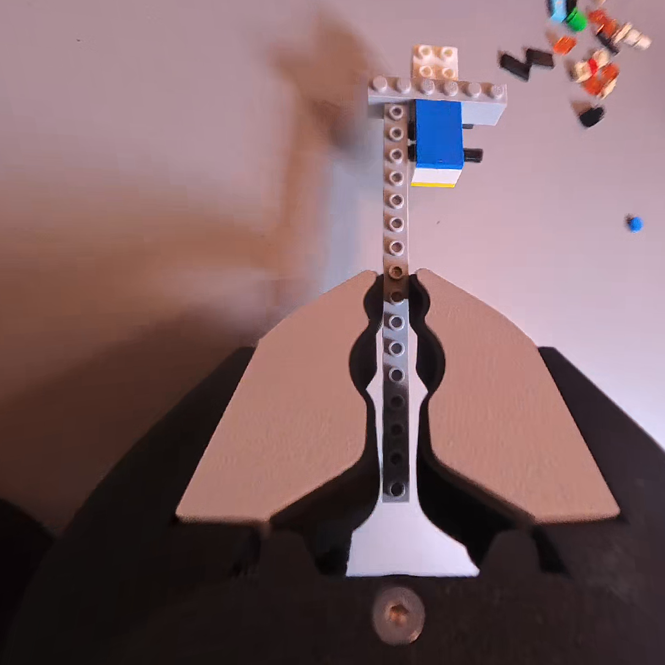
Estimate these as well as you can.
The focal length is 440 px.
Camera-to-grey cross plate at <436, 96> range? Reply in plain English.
That's 0.142 m.
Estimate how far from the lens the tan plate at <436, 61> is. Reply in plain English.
Around 0.147 m.
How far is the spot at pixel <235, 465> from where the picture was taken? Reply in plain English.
I'd say 0.075 m.
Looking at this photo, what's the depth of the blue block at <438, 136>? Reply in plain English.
0.140 m.
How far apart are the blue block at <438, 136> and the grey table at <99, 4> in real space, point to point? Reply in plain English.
Looks like 0.114 m.
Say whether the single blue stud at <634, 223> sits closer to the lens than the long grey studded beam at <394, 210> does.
No
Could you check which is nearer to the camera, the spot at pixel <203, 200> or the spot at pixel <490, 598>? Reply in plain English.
That's the spot at pixel <490, 598>.
